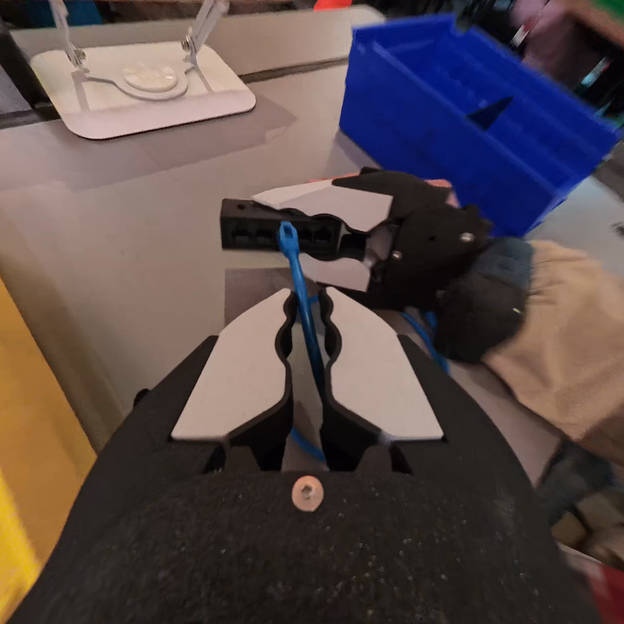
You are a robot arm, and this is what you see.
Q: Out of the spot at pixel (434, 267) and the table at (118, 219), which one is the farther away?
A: The table at (118, 219).
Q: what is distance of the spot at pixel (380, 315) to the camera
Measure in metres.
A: 0.266 metres.
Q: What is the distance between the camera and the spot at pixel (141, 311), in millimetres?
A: 221 millimetres.
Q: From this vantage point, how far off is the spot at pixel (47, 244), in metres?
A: 0.228 metres.
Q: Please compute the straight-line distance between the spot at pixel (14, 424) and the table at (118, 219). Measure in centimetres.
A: 20.1 centimetres.
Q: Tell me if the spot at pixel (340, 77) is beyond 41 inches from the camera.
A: No.
